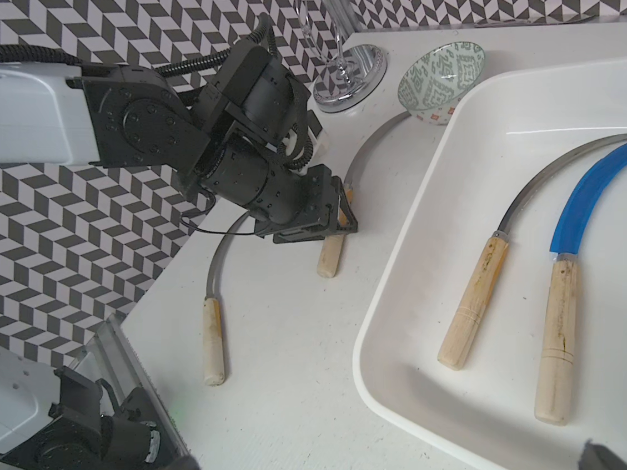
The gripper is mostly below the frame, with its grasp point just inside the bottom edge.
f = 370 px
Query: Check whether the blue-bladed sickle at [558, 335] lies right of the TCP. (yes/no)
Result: Yes
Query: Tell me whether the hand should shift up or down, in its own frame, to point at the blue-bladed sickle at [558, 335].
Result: down
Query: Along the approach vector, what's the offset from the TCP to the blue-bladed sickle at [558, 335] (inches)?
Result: 7.1
